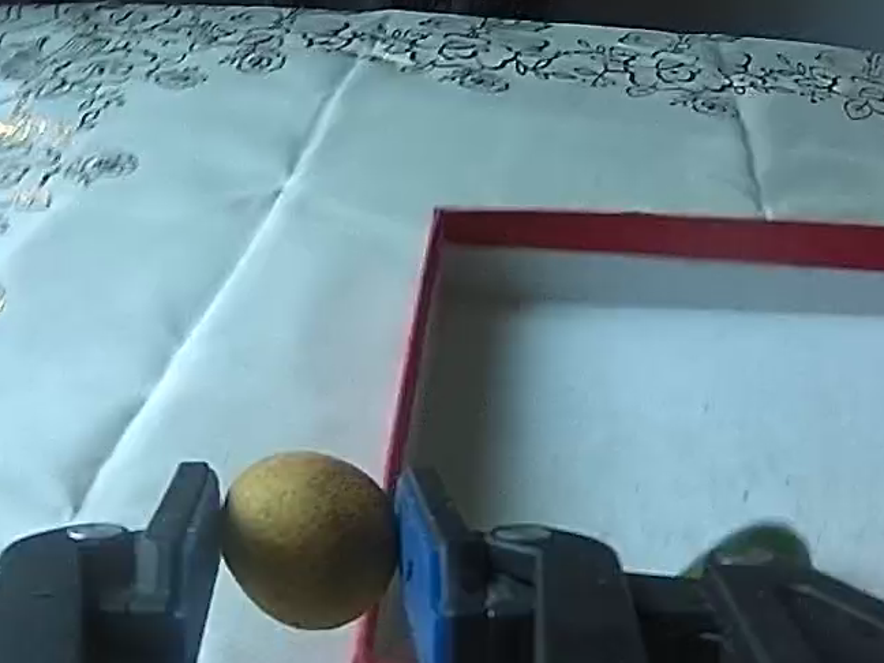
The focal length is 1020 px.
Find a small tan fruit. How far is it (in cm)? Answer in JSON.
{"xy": [306, 535], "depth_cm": 13.4}
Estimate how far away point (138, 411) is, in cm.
30.6
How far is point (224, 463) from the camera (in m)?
0.285
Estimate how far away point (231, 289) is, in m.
0.361
